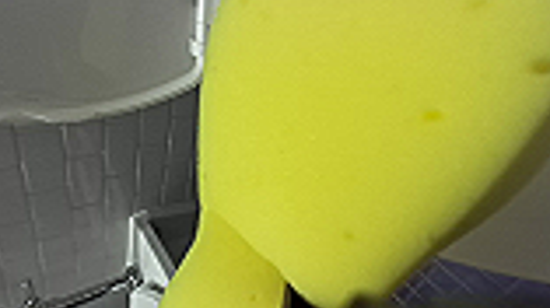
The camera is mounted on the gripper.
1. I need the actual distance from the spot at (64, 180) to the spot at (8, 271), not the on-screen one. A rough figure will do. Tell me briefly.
Around 11 inches.
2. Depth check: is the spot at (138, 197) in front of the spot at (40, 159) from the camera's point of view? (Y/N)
N
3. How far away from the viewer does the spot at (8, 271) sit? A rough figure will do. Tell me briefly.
It's about 28 inches away.
